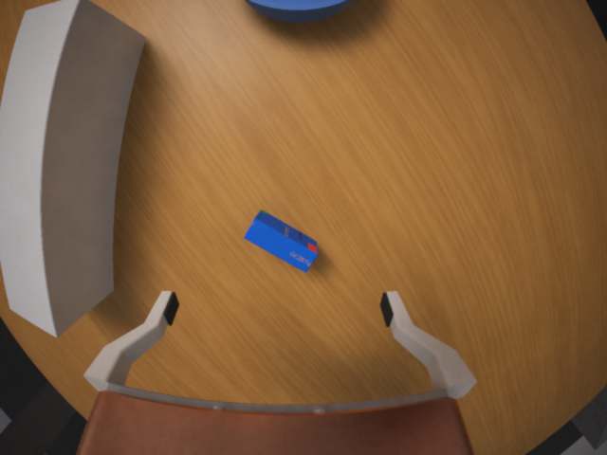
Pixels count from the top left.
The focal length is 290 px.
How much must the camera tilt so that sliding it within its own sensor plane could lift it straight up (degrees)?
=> 76
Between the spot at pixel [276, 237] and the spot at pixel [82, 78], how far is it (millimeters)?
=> 181
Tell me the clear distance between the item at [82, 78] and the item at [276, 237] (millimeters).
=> 133
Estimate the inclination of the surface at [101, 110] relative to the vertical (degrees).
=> 0
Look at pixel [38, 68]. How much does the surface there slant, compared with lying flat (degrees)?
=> 0
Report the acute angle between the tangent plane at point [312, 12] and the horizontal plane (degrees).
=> 79
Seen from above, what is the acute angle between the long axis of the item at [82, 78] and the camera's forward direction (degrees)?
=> 13
